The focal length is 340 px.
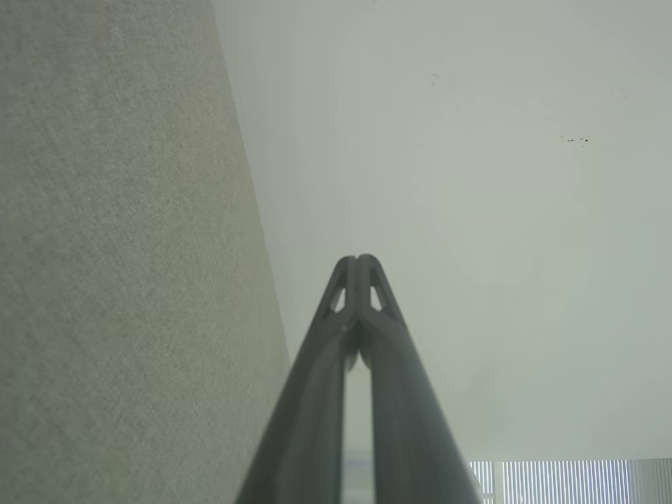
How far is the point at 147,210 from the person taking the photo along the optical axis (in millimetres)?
216

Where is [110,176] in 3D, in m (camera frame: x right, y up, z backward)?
(-0.117, 0.039, -0.189)

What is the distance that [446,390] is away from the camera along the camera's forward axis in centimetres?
93.8

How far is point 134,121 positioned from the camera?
8.07 inches

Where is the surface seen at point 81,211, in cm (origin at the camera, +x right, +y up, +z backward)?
(-12.0, 1.9, -17.2)

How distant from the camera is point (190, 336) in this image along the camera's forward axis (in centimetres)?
26.1

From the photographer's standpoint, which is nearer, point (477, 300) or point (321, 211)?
point (321, 211)

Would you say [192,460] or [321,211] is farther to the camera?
[321,211]

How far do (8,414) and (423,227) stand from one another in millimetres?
603

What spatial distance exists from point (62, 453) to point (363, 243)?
1.848ft

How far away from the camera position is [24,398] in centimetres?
14.8

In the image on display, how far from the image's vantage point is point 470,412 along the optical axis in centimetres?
100.3

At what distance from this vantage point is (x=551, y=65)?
0.473 m

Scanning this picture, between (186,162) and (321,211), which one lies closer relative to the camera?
(186,162)

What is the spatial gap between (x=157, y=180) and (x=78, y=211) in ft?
0.201

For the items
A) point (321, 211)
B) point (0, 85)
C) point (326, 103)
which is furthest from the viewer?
point (321, 211)

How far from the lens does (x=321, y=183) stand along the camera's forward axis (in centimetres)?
62.3

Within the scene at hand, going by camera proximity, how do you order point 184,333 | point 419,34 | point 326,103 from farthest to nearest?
point 326,103
point 419,34
point 184,333

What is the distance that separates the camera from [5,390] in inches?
5.56

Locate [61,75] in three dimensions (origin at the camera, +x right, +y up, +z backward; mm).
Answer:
(-123, 79, -158)

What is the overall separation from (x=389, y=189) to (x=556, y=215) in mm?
329

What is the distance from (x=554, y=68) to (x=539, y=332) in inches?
23.18

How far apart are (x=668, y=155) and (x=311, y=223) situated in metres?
0.659
